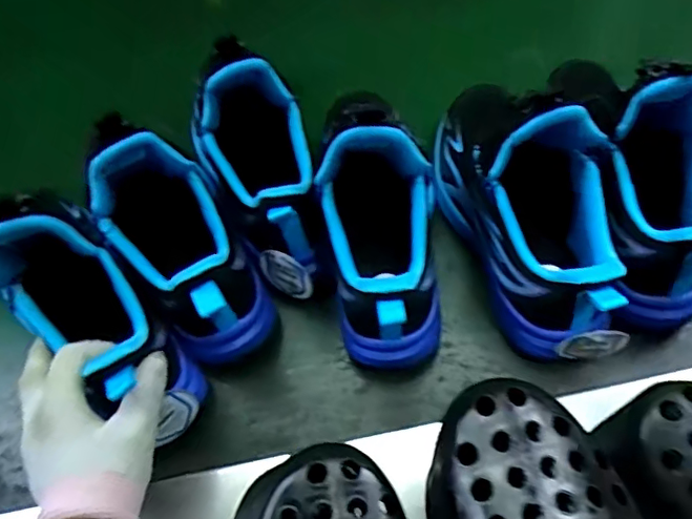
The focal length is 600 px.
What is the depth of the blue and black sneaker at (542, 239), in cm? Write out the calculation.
Edges: (504, 90), (537, 360)
Physical span across the line of sight: about 19.4 cm
Apparent span = sqrt((537 - 504)^2 + (360 - 90)^2) = 272 px
Distance from the camera = focal length * physical span / apparent span = 600 * 19.4 / 272 = 42.8 cm
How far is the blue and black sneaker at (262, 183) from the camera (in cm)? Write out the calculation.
Edges: (228, 35), (289, 298)
Physical span across the line of sight: about 20.3 cm
Apparent span = sqrt((289 - 228)^2 + (298 - 35)^2) = 270 px
Distance from the camera = focal length * physical span / apparent span = 600 * 20.3 / 270 = 45.1 cm
